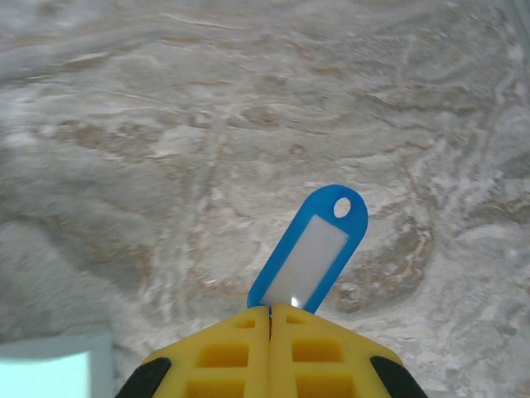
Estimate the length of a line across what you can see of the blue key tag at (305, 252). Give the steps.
Real span ≈ 2.1 cm
Endpoints: (282, 237), (339, 273)
Span in the image = sqrt((339 - 282)^2 + (273 - 237)^2) = 67 px
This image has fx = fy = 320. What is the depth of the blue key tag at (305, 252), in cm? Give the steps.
Depth = focal length * real span / span in the image = 320 * 2.1 / 67 = 10.0 cm
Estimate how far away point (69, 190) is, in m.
0.325
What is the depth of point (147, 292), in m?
0.291
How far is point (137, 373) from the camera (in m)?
0.060
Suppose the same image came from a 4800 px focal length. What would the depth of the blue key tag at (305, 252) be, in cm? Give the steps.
Depth = focal length * real span / span in the image = 4800 * 2.1 / 67 = 150.4 cm
